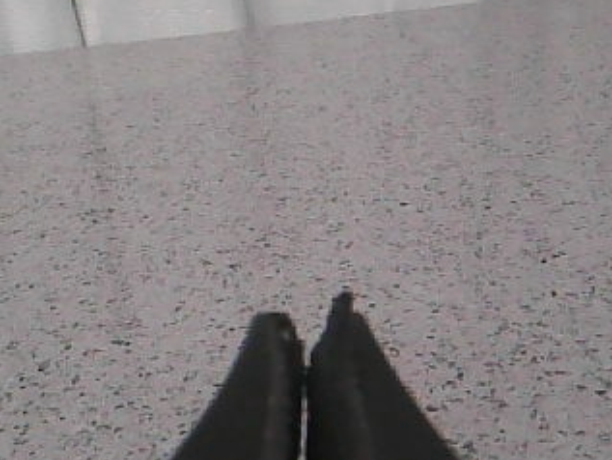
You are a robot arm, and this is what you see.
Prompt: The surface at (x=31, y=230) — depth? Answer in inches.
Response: The depth is 15.0 in.

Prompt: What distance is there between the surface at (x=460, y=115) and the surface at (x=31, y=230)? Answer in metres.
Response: Just about 0.198 m.

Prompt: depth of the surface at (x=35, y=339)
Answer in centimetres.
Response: Maybe 31.2 cm.

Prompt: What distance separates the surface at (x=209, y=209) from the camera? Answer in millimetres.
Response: About 381 mm from the camera.

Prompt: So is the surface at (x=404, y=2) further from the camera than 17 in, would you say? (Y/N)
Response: Y

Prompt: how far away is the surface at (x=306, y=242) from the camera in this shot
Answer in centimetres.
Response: About 35.1 cm.

